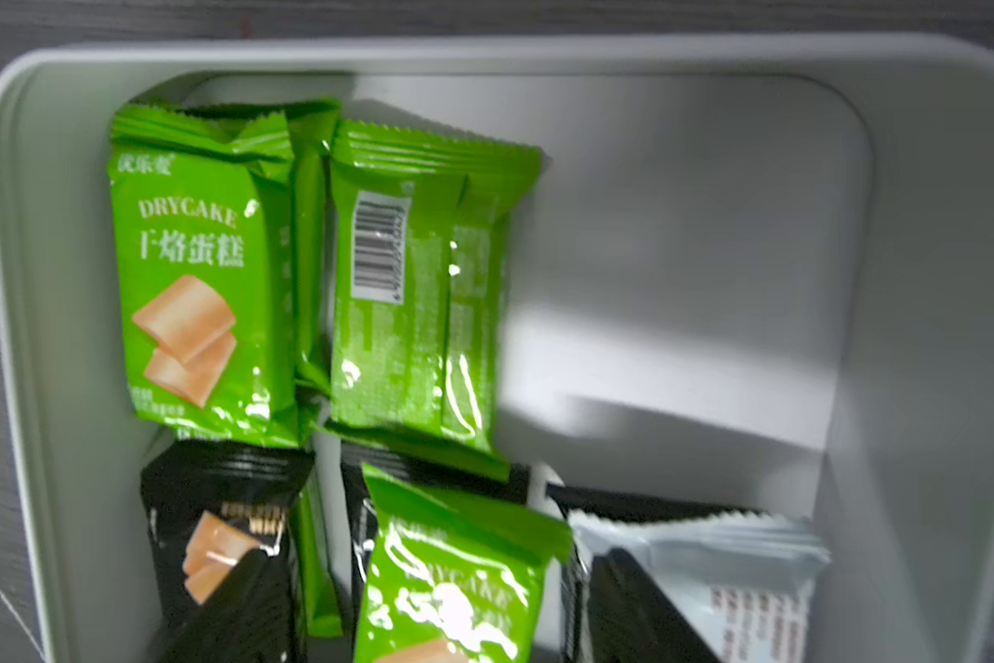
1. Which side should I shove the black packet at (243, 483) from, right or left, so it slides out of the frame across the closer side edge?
right
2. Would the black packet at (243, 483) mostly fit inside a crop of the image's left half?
yes
